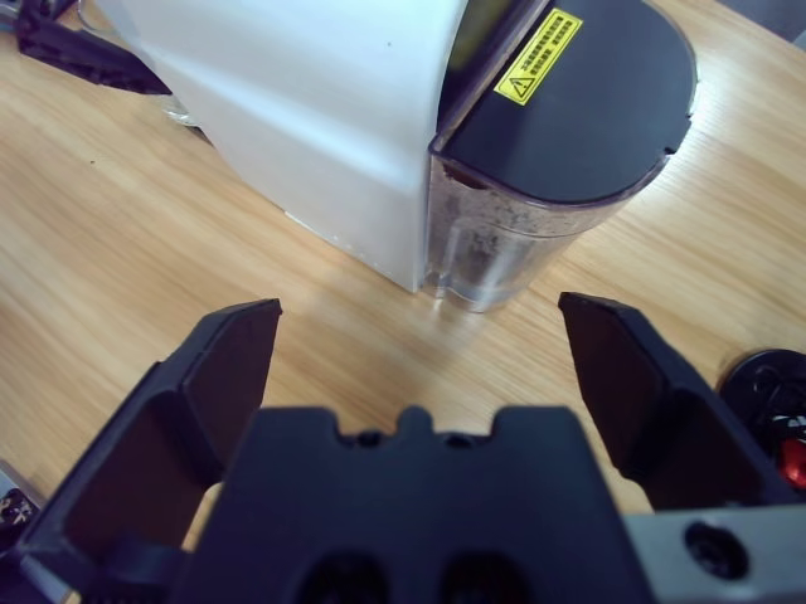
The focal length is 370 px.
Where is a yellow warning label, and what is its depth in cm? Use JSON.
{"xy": [561, 25], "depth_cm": 13.6}
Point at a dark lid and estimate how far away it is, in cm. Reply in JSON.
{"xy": [606, 113], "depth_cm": 12.8}
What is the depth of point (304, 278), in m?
0.291
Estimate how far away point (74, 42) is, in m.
0.211
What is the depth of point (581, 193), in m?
0.121
